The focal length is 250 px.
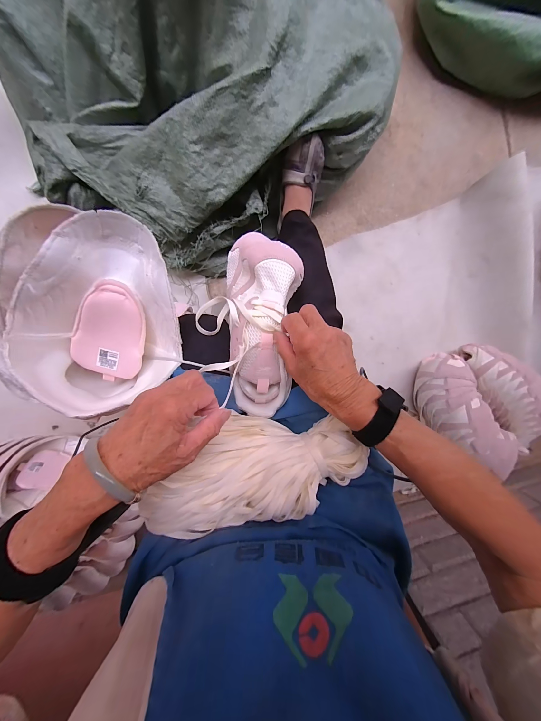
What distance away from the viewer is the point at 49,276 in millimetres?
253

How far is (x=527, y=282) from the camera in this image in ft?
2.206

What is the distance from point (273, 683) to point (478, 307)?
35.34 inches

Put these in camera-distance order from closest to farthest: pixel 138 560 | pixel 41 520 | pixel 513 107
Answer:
pixel 41 520 → pixel 138 560 → pixel 513 107

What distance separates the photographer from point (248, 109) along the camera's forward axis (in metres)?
0.451

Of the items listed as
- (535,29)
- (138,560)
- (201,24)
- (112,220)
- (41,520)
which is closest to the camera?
(41,520)

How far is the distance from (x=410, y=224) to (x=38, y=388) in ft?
2.926

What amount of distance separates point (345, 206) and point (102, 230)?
2.160 feet

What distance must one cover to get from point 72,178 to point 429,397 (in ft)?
3.175

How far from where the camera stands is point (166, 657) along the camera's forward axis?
0.183m

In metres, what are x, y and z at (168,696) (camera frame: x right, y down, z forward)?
(-0.068, 0.222, 0.165)

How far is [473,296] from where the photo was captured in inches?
28.52

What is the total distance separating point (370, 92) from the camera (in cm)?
49.8

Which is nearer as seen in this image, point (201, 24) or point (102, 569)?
point (201, 24)

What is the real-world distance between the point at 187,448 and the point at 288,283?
22.8 centimetres

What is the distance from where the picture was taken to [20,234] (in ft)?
0.786

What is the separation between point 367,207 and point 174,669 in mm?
905

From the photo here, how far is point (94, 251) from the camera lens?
27.4 cm

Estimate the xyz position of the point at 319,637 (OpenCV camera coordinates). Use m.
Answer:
(0.038, 0.216, 0.194)

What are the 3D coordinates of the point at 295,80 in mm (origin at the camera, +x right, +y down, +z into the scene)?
(45, -505, 450)

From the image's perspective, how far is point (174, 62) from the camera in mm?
485

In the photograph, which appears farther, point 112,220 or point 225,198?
point 225,198

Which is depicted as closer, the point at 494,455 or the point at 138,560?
the point at 138,560
